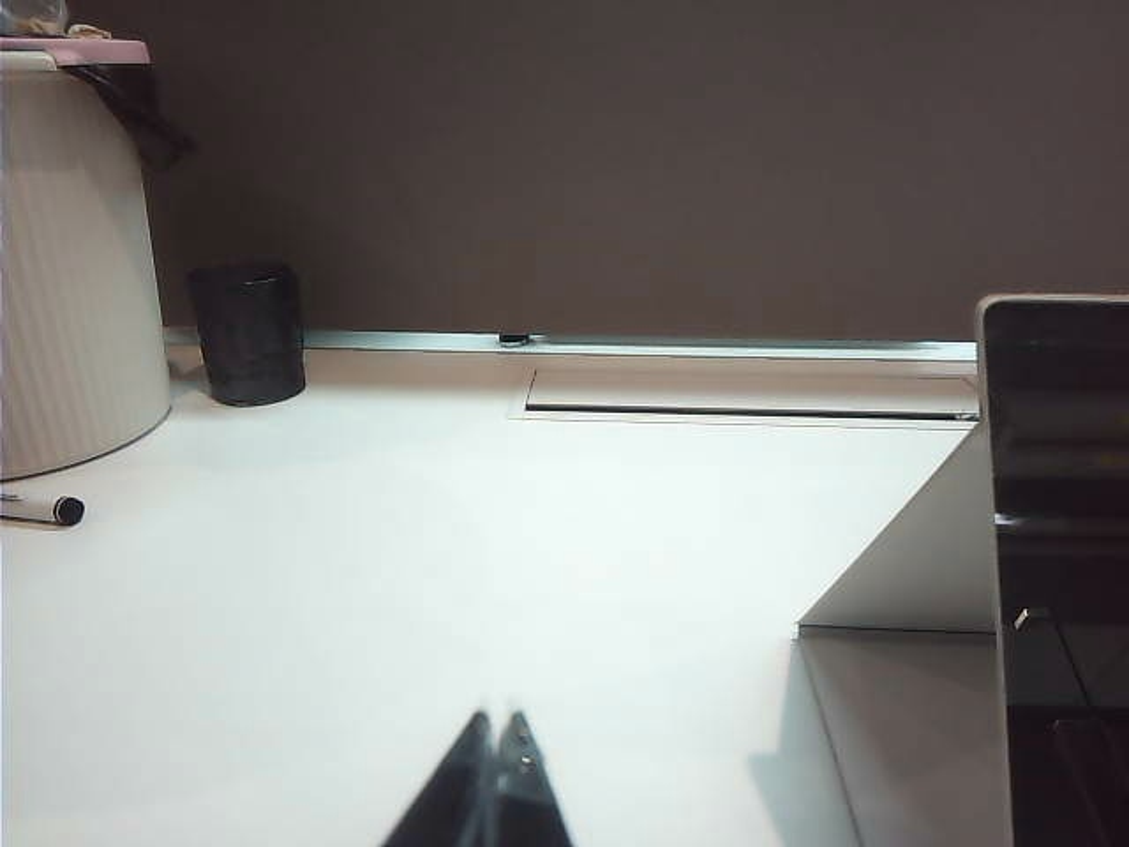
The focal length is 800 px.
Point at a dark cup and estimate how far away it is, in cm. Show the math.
Location: (247, 334)
Edges: (240, 264), (257, 404)
Span in the image = √((257 - 240)² + (404 - 264)²) = 141 px
True span ≈ 11.1 cm
Distance from the camera = focal length × true span / span in the image = 800 × 11.1 / 141 = 63.0 cm
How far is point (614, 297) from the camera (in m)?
0.723
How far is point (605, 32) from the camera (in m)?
0.628
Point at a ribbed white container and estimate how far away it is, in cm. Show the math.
Location: (71, 267)
Edges: (85, 41), (85, 461)
Span in the image = 461 - 41 = 420 px
True span ≈ 26.7 cm
Distance from the camera = focal length × true span / span in the image = 800 × 26.7 / 420 = 50.9 cm
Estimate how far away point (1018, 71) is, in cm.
62.1
